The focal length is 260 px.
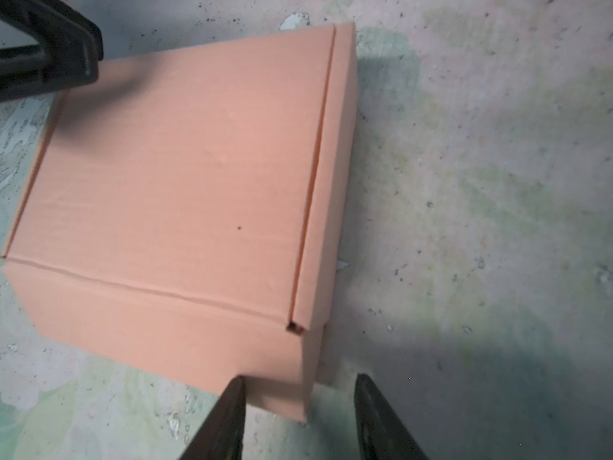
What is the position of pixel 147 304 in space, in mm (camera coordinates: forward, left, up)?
(90, 57, -25)

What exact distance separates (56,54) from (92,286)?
7.8 centimetres

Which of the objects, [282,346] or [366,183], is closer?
[282,346]

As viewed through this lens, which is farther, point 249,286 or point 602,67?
point 602,67

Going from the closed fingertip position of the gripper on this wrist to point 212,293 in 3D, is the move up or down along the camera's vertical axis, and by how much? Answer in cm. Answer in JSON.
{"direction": "up", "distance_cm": 3.5}

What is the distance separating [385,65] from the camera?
13.5 centimetres

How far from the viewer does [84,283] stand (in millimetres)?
97

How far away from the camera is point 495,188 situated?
10.9 cm

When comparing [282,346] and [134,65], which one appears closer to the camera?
[282,346]

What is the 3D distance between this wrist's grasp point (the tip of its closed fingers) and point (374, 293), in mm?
48

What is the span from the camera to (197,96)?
10.8 cm

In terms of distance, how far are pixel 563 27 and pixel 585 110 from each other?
1.46 inches

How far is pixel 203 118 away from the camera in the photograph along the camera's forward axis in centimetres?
10.4

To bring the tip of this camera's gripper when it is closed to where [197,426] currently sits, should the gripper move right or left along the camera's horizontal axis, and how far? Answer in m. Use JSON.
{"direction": "left", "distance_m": 0.048}

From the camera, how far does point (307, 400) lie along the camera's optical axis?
94 millimetres

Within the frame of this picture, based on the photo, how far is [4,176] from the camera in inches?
8.20

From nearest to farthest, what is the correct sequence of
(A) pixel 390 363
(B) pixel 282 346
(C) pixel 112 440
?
(B) pixel 282 346 → (A) pixel 390 363 → (C) pixel 112 440

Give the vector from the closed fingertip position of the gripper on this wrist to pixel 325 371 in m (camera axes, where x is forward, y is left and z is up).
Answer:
(0.017, -0.013, -0.003)

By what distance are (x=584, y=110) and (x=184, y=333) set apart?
17.3 cm

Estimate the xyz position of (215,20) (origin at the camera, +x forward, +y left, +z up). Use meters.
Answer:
(0.177, 0.062, 0.131)

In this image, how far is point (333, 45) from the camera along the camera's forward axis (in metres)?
0.10

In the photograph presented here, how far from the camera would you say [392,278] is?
0.11 meters

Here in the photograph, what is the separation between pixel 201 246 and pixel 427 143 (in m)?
0.10

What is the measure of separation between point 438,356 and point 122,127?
0.16 m

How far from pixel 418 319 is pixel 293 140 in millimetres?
81

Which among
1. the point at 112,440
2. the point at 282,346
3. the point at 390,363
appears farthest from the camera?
the point at 112,440

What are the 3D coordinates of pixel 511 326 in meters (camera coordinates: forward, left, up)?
(0.097, -0.075, -0.033)
